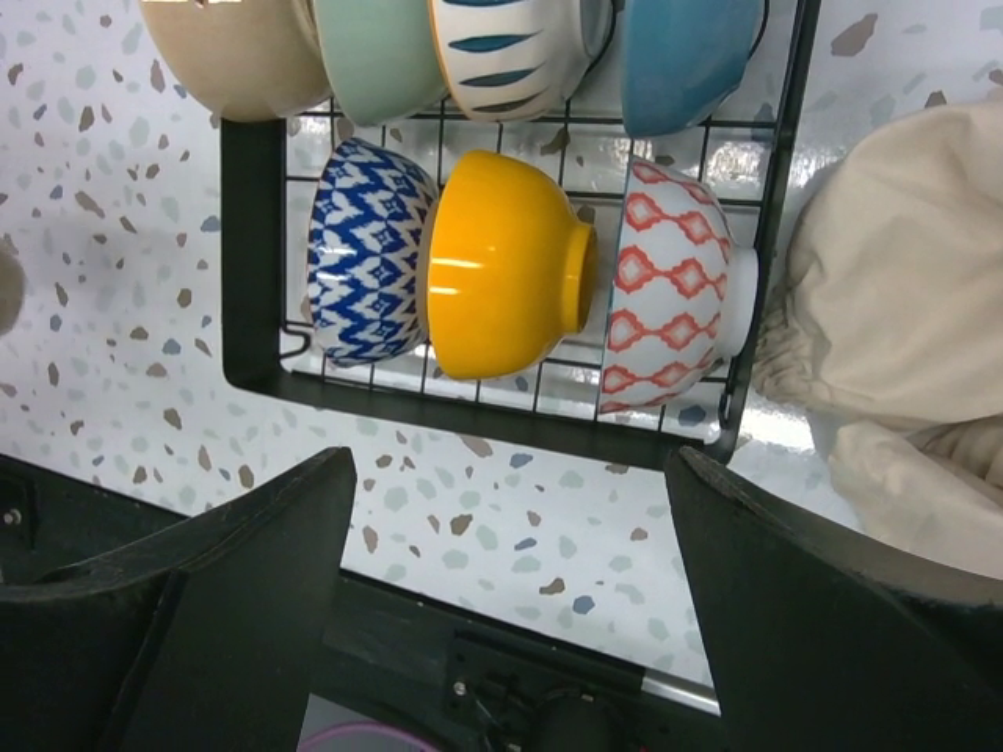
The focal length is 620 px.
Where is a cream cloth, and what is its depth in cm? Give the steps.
Pixel: (883, 332)
Endpoints: (878, 132), (878, 422)
Size in the image = 422 − 132 = 290 px
Real size ≈ 11.8 cm
Depth = focal length × real size / size in the image = 620 × 11.8 / 290 = 25.2 cm
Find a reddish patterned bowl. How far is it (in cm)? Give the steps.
Pixel: (684, 282)
Endpoints: (669, 399), (699, 182)
Size in the image = √((699 − 669)² + (399 − 182)²) = 219 px
Real size ≈ 8.9 cm
Depth = focal length × real size / size in the image = 620 × 8.9 / 219 = 25.2 cm
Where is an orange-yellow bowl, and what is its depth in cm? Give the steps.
Pixel: (510, 254)
Endpoints: (507, 375), (516, 161)
Size in the image = √((516 − 507)² + (375 − 161)²) = 214 px
Real size ≈ 9.6 cm
Depth = focal length × real size / size in the image = 620 × 9.6 / 214 = 27.8 cm
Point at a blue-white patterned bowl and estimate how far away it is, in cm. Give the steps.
Pixel: (373, 202)
Endpoints: (360, 364), (379, 147)
Size in the image = √((379 − 360)² + (364 − 147)²) = 218 px
Real size ≈ 10.4 cm
Depth = focal length × real size / size in the image = 620 × 10.4 / 218 = 29.6 cm
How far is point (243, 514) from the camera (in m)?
0.100
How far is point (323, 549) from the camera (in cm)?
12.6
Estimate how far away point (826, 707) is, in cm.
7.4
